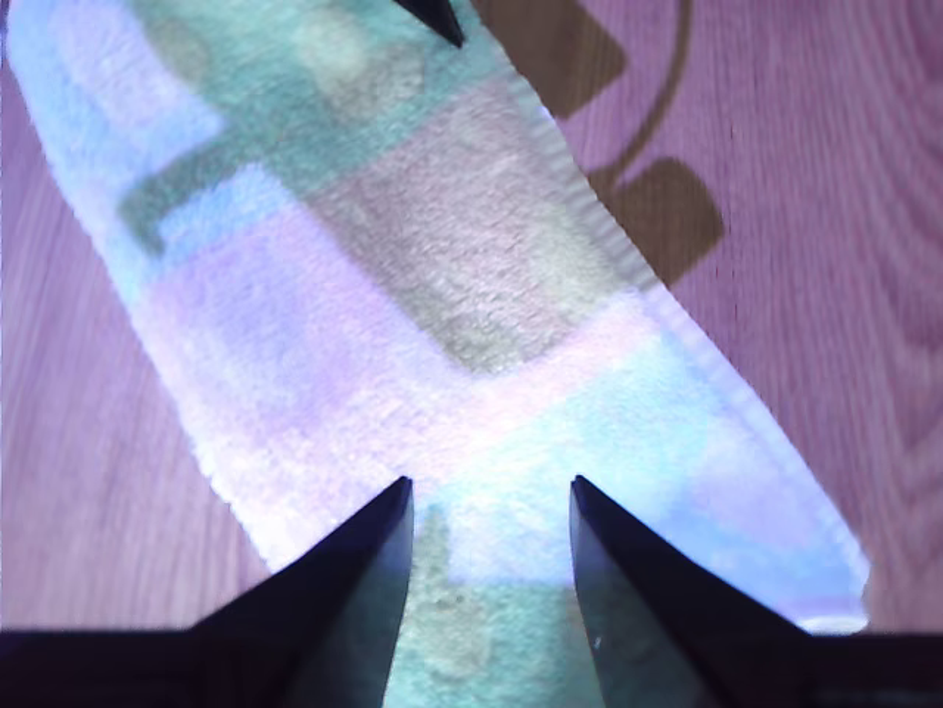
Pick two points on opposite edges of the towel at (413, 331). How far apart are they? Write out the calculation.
True size: about 12.7 cm
Endpoints: (211, 480), (596, 197)
Size in the image = sqrt((596 - 211)^2 + (480 - 197)^2) = 478 px
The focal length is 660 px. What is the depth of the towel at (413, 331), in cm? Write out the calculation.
Distance = focal length * true size / size in the image = 660 * 12.7 / 478 = 17.5 cm
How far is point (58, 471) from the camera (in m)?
0.169
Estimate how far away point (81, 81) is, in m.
0.180
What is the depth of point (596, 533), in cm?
10.8
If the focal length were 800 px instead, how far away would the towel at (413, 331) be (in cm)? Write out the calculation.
Distance = focal length * true size / size in the image = 800 * 12.7 / 478 = 21.3 cm
